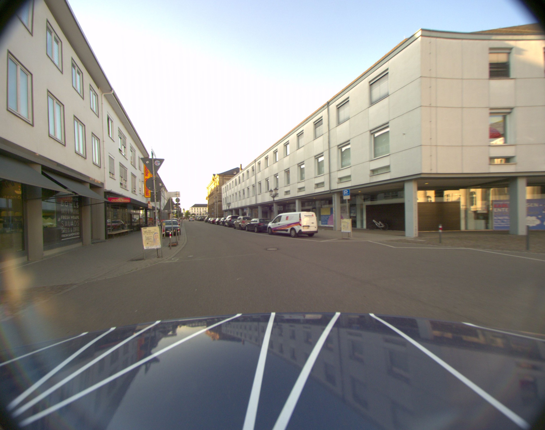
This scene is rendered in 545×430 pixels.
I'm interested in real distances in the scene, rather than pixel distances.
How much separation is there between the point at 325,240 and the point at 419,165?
6721 millimetres

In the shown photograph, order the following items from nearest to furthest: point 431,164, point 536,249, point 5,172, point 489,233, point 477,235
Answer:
point 5,172 → point 536,249 → point 431,164 → point 477,235 → point 489,233

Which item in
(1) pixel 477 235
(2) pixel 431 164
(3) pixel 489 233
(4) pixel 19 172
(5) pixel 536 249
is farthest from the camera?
(3) pixel 489 233

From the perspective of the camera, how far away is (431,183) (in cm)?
1226

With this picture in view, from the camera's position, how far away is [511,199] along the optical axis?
11.7m

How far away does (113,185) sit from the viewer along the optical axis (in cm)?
1590

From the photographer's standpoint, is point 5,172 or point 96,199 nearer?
point 5,172

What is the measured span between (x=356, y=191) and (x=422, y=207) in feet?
15.6

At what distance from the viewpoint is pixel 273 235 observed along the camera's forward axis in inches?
629

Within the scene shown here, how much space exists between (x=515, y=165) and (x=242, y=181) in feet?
124

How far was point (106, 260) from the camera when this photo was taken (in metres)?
8.15

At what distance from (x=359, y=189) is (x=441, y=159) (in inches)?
204

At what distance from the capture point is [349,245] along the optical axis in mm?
9924

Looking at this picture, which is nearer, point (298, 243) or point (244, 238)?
point (298, 243)

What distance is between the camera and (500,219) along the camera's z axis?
1391 cm

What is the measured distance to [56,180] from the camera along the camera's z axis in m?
8.88

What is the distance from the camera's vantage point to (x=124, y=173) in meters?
19.5

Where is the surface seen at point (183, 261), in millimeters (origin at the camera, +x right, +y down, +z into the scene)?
(-3461, 1707, 7334)

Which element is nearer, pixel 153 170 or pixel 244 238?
pixel 153 170

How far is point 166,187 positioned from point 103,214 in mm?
49676

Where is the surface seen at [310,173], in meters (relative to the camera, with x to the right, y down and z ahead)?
(3.83, -4.49, 19.79)

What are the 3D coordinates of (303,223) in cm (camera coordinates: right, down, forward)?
(204, 44, 1287)

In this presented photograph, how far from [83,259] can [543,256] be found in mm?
17978
